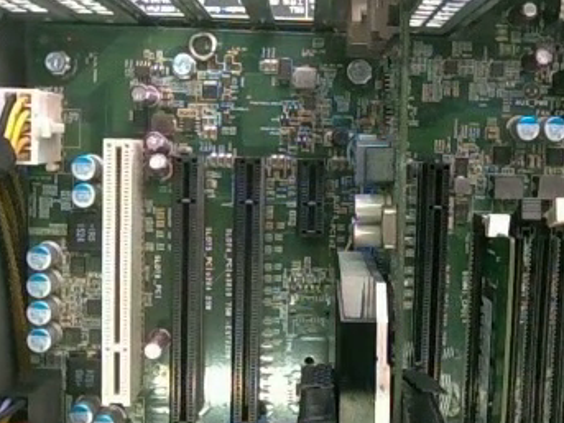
- depth of the gpu seen at x=364, y=326: 4.9 inches.
- the green motherboard seen at x=239, y=96 camera distance: 8.6 inches.
- camera range to the spot at x=454, y=45: 8.4 inches.
- distance from the gpu seen at x=364, y=326 to the spot at x=487, y=60: 5.0 inches.
- distance camera to the spot at x=152, y=257: 8.7 inches.
- line length the spot at x=454, y=45 to the green motherboard seen at x=239, y=96: 2.9 inches.
- the spot at x=448, y=226 depth estimate: 8.5 inches.
